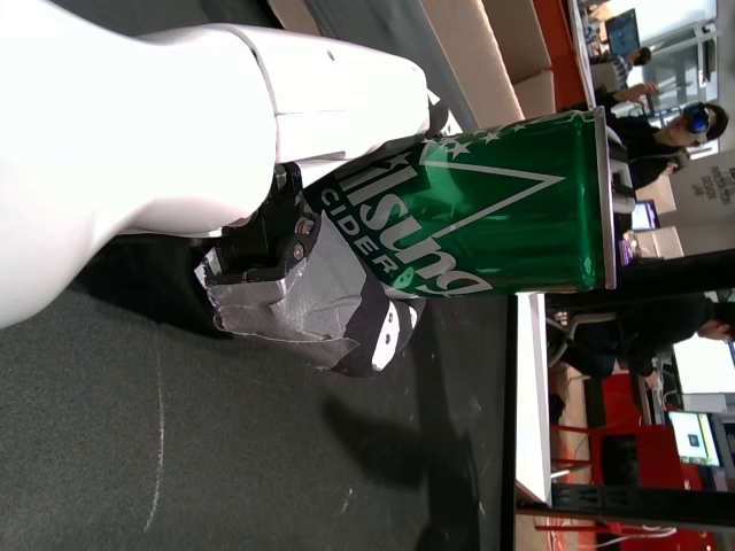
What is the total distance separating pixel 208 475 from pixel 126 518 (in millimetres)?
28

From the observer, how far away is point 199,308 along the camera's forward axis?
0.528 ft

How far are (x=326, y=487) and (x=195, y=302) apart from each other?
0.336 ft

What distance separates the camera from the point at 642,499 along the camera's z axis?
1.529ft

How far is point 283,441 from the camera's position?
0.184 meters

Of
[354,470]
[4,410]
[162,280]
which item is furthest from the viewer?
[354,470]

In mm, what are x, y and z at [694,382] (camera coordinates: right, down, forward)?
(1919, 647, 2733)

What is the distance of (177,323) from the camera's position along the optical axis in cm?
15.2

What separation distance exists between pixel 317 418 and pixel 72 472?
0.101 metres

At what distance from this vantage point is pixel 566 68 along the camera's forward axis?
46.31 inches

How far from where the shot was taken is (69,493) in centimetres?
11.8

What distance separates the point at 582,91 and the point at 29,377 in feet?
4.518

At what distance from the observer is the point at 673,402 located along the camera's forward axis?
2.801 metres

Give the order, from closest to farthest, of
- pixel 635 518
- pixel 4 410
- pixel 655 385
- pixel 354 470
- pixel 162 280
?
1. pixel 4 410
2. pixel 162 280
3. pixel 354 470
4. pixel 635 518
5. pixel 655 385

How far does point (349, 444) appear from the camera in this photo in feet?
0.721

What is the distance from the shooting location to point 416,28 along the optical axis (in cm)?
20.5

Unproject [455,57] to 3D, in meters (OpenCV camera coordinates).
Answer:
(0.037, -0.103, 0.213)

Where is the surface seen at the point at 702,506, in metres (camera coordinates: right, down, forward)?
(0.309, 0.220, 0.430)

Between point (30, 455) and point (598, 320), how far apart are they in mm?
2969

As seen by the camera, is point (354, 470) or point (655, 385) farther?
point (655, 385)

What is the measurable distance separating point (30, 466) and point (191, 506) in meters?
0.050

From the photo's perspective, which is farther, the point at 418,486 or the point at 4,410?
the point at 418,486

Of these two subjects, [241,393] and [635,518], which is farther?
[635,518]
